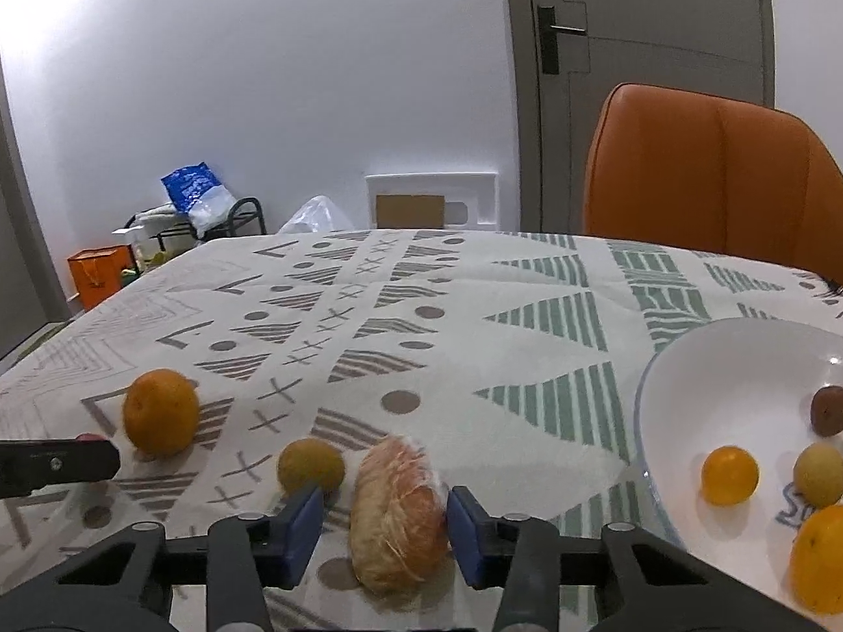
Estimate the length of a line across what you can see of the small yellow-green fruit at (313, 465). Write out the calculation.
True size ≈ 2.8 cm
Opposite edges: (276, 467), (344, 464)
Size in pixels = √((344 − 276)² + (467 − 464)²) = 68 px
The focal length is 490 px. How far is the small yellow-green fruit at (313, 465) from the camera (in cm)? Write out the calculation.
Distance from the camera = focal length × true size ÷ size in pixels = 490 × 2.8 ÷ 68 = 20.2 cm
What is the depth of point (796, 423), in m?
0.177
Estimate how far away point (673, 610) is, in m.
0.055
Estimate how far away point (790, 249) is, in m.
0.504
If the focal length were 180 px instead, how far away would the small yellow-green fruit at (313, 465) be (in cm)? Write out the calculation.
Distance from the camera = focal length × true size ÷ size in pixels = 180 × 2.8 ÷ 68 = 7.4 cm
